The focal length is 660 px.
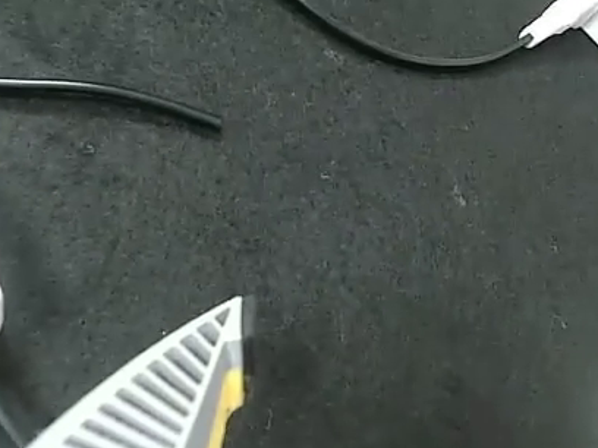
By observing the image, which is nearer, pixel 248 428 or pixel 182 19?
pixel 248 428

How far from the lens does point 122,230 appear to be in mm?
171

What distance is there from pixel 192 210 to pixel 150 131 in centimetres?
2.6

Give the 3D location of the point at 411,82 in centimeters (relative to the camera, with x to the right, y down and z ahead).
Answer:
(3.9, -4.9, 23.0)

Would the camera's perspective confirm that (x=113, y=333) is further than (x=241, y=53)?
No

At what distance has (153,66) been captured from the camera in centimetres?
19.3

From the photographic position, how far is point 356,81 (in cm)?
22.0

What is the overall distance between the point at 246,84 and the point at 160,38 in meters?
0.029

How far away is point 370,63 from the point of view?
0.226 meters

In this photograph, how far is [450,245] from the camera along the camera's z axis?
0.210 m

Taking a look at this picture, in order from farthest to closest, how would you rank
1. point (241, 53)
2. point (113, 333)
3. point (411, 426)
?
point (241, 53) → point (411, 426) → point (113, 333)

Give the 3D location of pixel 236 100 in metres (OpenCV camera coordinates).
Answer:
(-0.019, -0.037, 0.199)

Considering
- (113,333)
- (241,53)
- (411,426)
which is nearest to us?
(113,333)

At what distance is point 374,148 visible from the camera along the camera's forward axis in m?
0.213

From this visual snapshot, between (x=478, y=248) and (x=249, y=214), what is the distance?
7.7 cm

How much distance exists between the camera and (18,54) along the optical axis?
178mm

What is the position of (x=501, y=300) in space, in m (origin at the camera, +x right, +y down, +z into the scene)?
(0.063, 0.024, 0.210)

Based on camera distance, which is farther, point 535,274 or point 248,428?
point 535,274

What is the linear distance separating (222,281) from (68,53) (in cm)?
7.7

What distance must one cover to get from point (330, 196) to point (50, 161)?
0.080 m

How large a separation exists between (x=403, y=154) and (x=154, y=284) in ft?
0.307

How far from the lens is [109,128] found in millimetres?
180

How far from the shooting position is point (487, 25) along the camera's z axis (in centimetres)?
25.6
